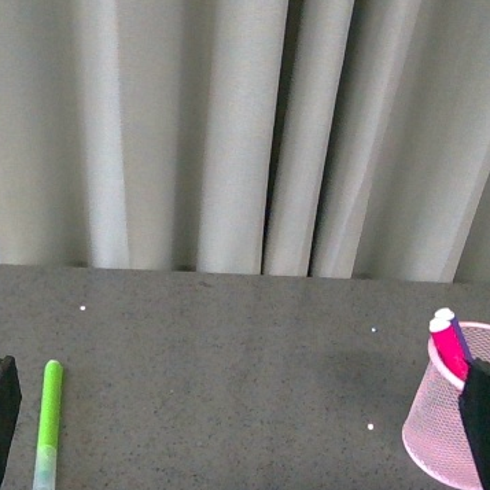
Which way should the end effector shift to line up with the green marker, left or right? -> left
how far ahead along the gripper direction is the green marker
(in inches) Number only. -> 9.2
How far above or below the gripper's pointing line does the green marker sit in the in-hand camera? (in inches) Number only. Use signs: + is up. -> -10.1
